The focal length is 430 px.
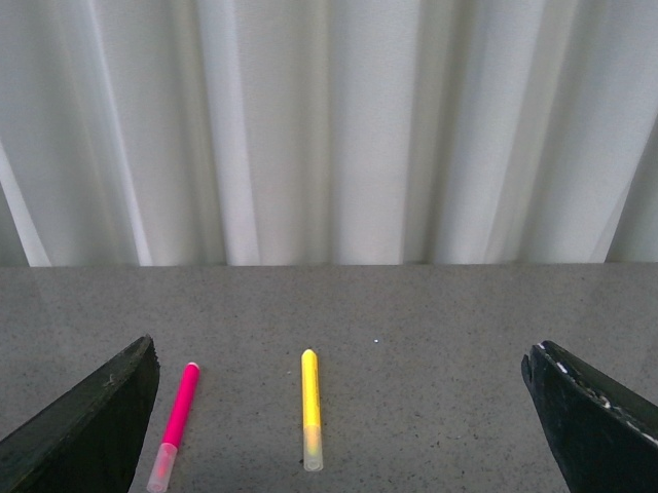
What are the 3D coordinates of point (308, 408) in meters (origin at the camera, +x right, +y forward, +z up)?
(-0.019, 0.391, -0.149)

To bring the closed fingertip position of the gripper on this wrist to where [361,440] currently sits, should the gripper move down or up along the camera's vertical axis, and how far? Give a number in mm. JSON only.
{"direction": "down", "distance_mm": 145}

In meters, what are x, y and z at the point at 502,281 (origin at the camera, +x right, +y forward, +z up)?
(0.239, 0.604, -0.049)

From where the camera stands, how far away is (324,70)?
54.5cm

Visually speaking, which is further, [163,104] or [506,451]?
[163,104]

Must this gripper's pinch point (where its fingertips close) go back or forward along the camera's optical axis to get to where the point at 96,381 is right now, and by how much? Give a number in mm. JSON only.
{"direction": "back", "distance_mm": 23}

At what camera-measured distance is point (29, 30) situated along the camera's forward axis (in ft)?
1.623

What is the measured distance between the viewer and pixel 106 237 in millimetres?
647

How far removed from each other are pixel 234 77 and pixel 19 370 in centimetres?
40.8

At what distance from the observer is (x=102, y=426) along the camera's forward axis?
72 millimetres

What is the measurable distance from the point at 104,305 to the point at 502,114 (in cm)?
56.2

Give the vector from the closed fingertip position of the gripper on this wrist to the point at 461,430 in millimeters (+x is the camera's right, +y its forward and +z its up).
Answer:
(115, 284, -140)

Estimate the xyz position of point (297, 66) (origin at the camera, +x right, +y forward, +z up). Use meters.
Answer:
(-0.040, 0.532, 0.223)

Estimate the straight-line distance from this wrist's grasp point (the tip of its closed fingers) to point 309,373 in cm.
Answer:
34.5

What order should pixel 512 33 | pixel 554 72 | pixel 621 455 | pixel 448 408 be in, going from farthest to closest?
pixel 554 72 → pixel 512 33 → pixel 448 408 → pixel 621 455

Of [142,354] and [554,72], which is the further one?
[554,72]

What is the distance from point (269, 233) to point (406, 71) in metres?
0.280

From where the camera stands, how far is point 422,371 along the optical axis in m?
0.450

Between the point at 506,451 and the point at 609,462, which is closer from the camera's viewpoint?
the point at 609,462

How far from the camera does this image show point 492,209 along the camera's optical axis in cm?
60.6

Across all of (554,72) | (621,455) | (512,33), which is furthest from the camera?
(554,72)

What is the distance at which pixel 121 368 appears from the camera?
81 mm

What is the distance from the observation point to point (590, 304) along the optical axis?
56.2 cm

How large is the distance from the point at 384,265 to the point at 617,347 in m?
0.297

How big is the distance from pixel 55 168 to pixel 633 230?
0.852 metres

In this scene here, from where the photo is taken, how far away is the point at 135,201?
57.6 centimetres

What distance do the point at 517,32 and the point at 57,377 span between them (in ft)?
2.082
